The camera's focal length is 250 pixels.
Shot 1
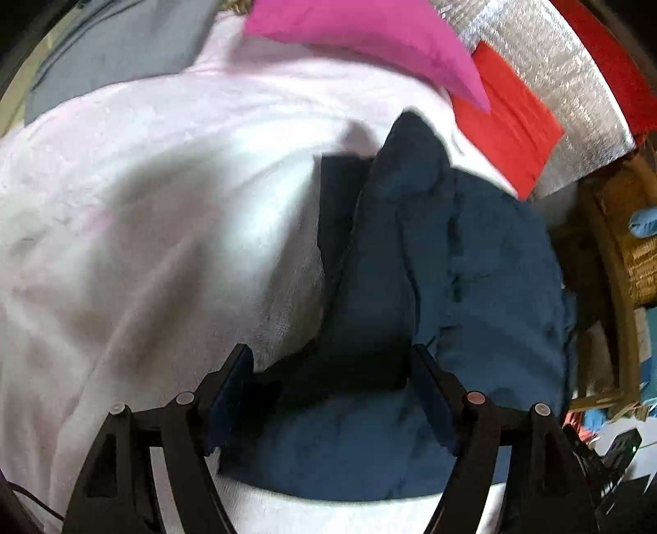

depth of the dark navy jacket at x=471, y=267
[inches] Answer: 6.4 inches
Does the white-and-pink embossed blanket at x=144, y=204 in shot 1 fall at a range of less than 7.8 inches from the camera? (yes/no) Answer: yes
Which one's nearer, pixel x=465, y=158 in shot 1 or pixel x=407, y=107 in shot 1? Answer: pixel x=407, y=107 in shot 1
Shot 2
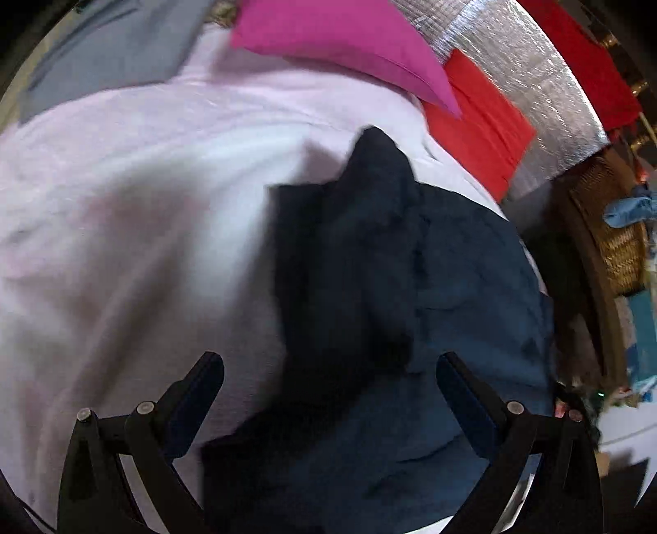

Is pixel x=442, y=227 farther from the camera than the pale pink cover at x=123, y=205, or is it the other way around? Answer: pixel x=442, y=227
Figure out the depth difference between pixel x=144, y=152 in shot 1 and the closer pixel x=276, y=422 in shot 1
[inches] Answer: 1.3 inches
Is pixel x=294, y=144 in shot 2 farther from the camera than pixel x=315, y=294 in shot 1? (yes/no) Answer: yes
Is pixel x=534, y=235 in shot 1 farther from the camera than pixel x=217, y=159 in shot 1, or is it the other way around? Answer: pixel x=534, y=235 in shot 1
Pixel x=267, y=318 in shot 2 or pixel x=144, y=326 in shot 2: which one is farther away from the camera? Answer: pixel x=267, y=318 in shot 2
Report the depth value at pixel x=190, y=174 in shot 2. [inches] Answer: 6.1 inches
